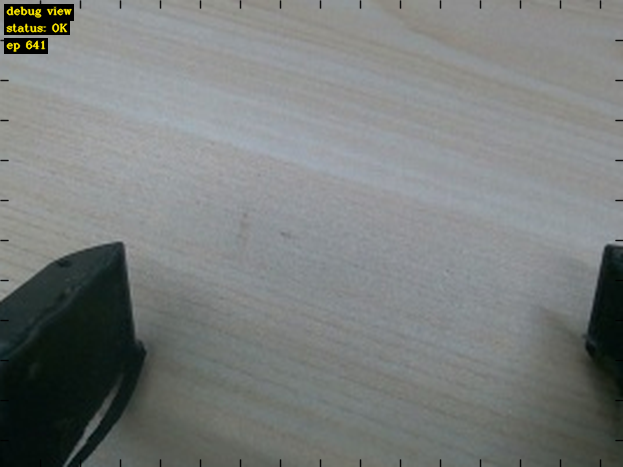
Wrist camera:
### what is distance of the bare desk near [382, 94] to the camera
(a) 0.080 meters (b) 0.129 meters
b

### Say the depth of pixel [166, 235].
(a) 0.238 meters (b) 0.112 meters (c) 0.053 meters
b

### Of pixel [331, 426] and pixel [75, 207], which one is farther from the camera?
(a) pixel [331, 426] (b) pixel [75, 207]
b

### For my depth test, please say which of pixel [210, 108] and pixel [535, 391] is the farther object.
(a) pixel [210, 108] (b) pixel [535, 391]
a

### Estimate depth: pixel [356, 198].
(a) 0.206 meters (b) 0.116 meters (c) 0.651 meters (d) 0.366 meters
b

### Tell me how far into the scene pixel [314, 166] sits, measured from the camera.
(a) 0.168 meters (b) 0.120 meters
b

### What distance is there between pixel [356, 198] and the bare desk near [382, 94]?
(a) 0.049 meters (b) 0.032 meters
b

